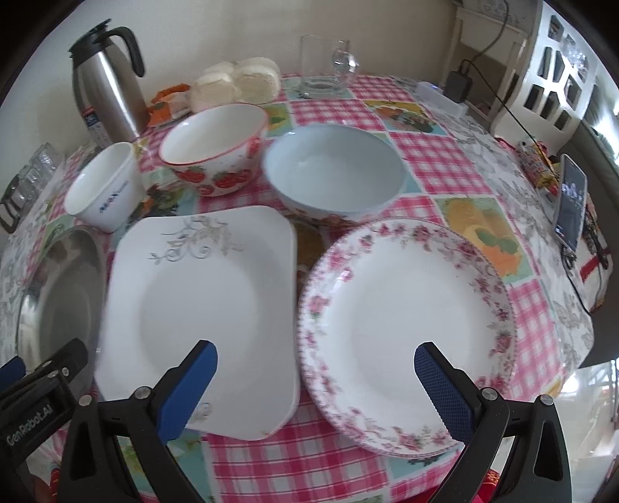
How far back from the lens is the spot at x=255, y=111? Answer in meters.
0.208

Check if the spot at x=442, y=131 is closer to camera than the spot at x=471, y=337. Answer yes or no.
No.

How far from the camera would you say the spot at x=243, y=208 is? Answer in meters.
0.179

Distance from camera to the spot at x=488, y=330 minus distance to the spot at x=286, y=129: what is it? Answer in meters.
-0.112

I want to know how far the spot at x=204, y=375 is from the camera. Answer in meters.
0.086

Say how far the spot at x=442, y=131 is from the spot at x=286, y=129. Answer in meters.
0.253

